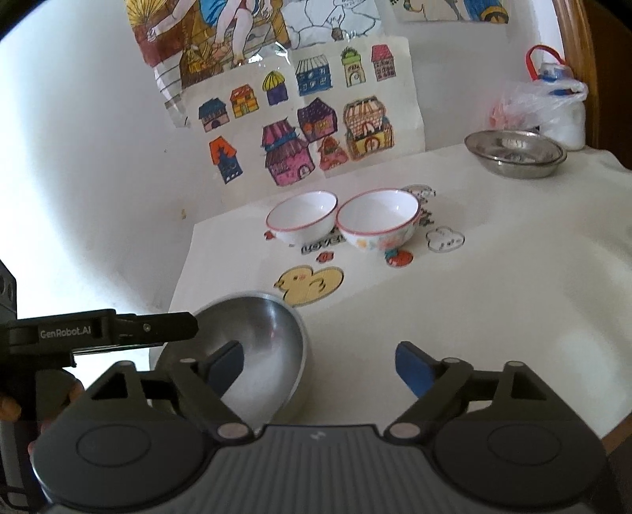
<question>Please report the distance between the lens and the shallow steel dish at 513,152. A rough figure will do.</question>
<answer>Somewhere near 36 cm.</answer>
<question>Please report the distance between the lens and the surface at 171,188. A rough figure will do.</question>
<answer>Somewhere near 46 cm.</answer>
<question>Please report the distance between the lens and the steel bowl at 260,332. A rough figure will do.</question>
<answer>Somewhere near 17 cm.</answer>
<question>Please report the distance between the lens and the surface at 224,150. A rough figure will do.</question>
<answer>Somewhere near 44 cm.</answer>
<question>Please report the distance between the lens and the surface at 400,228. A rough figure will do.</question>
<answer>Somewhere near 26 cm.</answer>
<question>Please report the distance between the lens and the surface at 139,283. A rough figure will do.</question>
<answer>Somewhere near 57 cm.</answer>
